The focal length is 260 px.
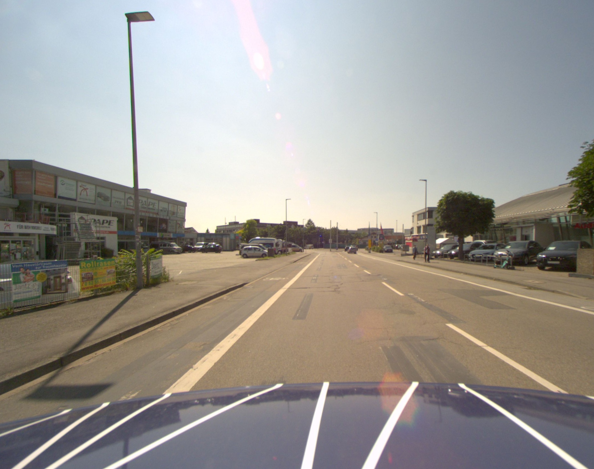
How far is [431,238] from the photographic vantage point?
103ft

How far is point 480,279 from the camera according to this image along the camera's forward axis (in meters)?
12.9

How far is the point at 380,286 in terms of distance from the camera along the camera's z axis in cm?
1039

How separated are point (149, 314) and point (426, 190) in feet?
96.7

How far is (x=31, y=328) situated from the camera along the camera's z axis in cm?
564

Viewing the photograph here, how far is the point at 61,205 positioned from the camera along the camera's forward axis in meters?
37.6

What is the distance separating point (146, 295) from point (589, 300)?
1446 centimetres

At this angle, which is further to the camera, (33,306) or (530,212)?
(530,212)

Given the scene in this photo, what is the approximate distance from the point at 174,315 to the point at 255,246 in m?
30.9

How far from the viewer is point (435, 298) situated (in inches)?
312

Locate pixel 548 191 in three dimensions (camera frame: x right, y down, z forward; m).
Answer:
(29.16, -4.97, 27.60)

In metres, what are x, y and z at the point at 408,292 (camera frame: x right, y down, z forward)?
(4.02, 2.07, 8.86)

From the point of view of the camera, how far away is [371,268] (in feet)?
60.7

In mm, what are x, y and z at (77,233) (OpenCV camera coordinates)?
(-26015, 55, 35194)

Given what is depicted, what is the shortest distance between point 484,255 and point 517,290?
12.2m

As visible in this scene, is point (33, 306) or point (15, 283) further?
point (33, 306)

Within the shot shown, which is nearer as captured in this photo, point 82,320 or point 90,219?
point 82,320

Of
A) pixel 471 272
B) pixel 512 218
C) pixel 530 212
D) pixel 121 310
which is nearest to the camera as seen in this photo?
pixel 121 310

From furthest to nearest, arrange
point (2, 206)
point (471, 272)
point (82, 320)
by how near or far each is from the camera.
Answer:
point (2, 206) → point (471, 272) → point (82, 320)

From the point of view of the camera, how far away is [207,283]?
1229cm

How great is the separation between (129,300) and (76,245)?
2746 centimetres

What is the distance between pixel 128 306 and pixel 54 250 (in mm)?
29552

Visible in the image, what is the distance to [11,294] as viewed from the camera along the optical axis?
6341 millimetres
